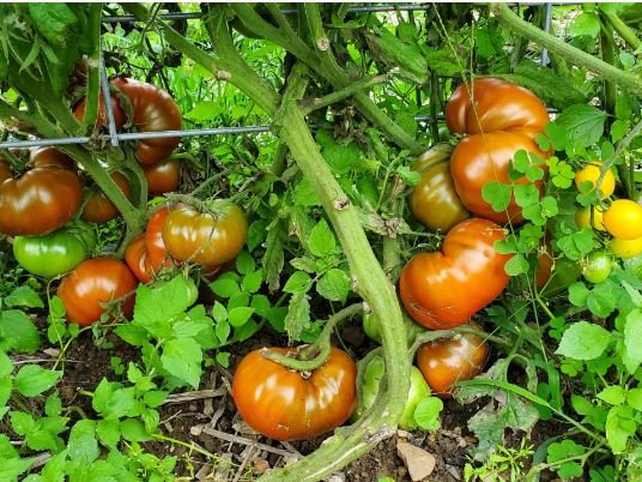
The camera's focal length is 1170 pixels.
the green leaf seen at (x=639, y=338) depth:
30.9in
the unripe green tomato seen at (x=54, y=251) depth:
38.0in
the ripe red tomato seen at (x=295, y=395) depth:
33.2in
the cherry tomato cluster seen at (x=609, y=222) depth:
32.7in
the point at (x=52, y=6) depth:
27.8in
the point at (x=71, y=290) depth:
37.6in
